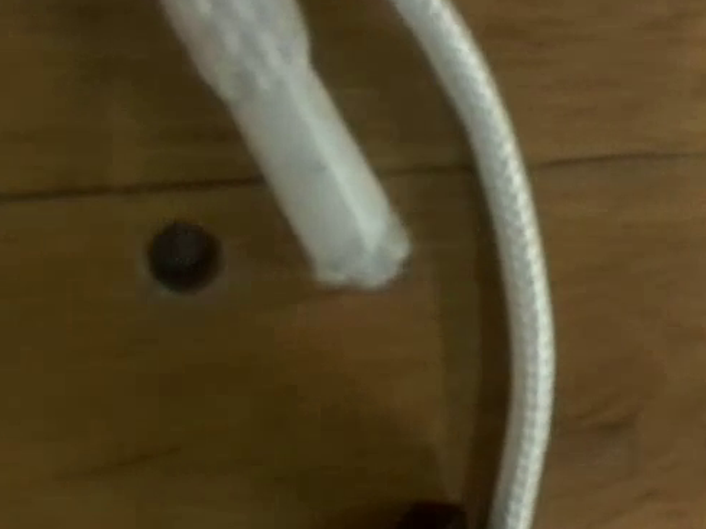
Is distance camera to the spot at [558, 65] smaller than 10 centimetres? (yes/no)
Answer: no
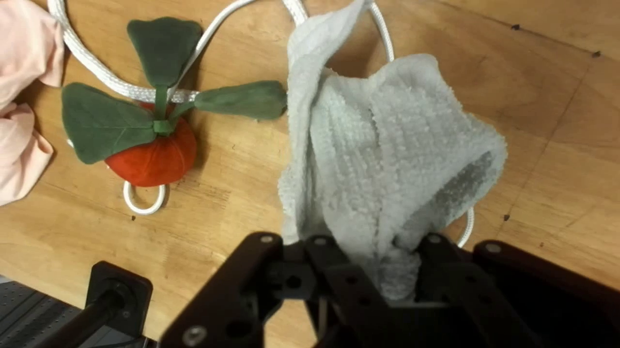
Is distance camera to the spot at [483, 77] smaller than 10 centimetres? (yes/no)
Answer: no
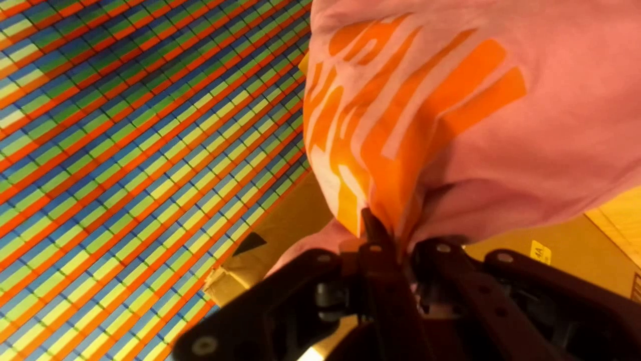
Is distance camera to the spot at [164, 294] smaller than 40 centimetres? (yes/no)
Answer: no
